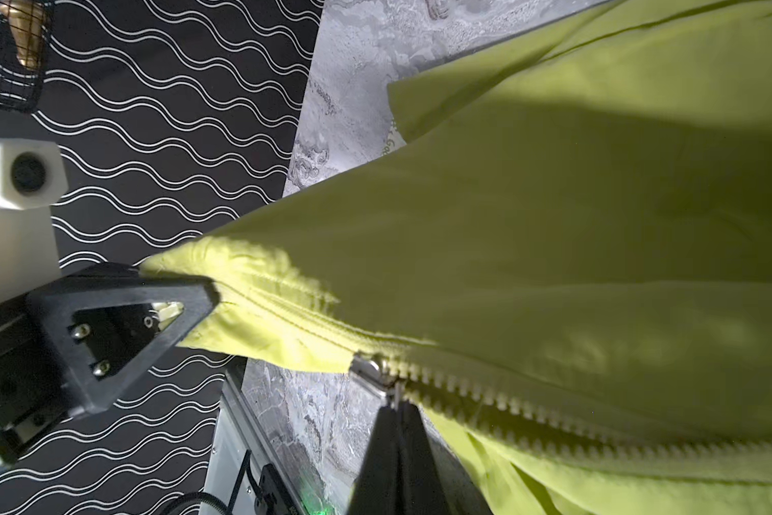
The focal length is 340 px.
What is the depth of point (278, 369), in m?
0.502
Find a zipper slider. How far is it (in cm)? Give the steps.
Location: (369, 374)
Edges: (353, 357), (401, 395)
Apparent size = √((401 − 353)² + (395 − 357)²) = 61 px
Actual size ≈ 1.7 cm
Distance from the camera = focal length × actual size / apparent size = 340 × 1.7 / 61 = 9.5 cm
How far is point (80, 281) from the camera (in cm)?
17.5
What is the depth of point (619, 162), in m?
0.184
